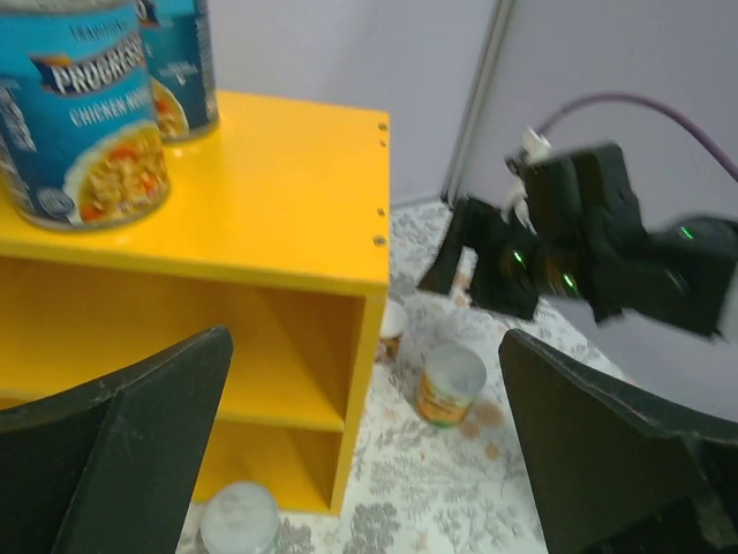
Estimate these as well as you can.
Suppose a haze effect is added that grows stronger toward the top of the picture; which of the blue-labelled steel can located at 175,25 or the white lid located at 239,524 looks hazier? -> the blue-labelled steel can
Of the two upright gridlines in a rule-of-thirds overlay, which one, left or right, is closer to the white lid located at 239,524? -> left
